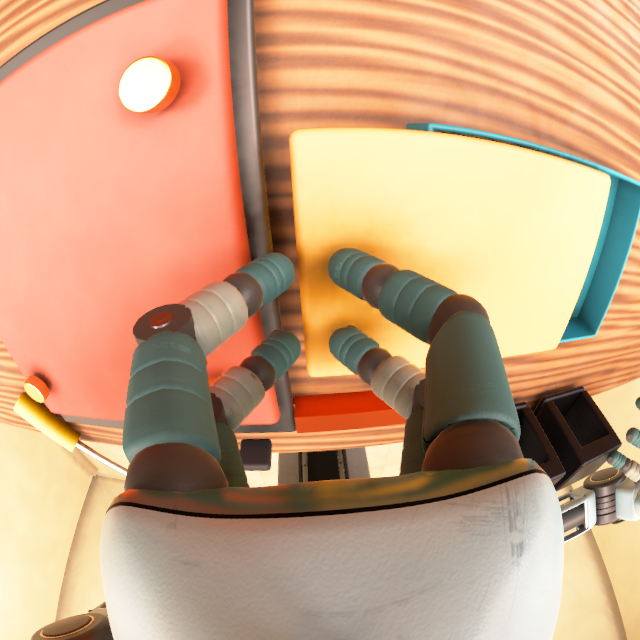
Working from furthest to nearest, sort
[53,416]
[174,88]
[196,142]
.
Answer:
[53,416]
[196,142]
[174,88]

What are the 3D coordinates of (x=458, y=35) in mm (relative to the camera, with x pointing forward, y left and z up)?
(99, -74, 151)

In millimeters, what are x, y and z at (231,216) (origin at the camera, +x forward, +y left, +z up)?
(127, 40, 46)

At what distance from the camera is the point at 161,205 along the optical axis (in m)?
0.120

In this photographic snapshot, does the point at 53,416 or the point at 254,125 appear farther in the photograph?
the point at 53,416

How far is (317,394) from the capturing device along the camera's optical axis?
241mm

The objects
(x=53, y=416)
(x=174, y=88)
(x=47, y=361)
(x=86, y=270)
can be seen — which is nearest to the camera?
(x=174, y=88)

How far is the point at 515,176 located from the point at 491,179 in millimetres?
13

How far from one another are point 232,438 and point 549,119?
0.240 m

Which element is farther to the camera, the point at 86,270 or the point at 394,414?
the point at 394,414

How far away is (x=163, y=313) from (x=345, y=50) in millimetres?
145

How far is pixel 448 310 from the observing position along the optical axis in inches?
2.98

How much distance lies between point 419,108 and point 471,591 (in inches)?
7.03

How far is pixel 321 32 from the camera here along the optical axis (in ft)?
0.334

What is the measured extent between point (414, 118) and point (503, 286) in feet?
0.323

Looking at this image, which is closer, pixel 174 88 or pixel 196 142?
pixel 174 88

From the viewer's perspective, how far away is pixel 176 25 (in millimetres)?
73

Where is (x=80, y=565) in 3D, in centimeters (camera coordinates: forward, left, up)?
(136.0, 198.3, -203.3)

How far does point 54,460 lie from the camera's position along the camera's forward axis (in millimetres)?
1573

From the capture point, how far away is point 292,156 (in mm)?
100

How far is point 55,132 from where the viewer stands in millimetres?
88

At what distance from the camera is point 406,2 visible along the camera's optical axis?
0.295 ft

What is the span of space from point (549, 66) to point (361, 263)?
0.610ft
